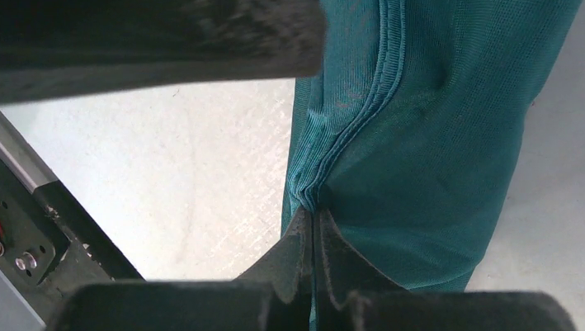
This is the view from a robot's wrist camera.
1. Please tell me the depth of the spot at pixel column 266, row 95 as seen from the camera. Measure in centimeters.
14.9 centimeters
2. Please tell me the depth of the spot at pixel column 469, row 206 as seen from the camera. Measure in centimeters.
11.8 centimeters
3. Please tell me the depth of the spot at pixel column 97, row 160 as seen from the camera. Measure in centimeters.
21.4 centimeters
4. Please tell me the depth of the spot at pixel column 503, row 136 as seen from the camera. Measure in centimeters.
10.7 centimeters
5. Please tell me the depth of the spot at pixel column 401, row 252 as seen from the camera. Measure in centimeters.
12.8 centimeters
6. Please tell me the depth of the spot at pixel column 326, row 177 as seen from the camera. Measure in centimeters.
13.3 centimeters
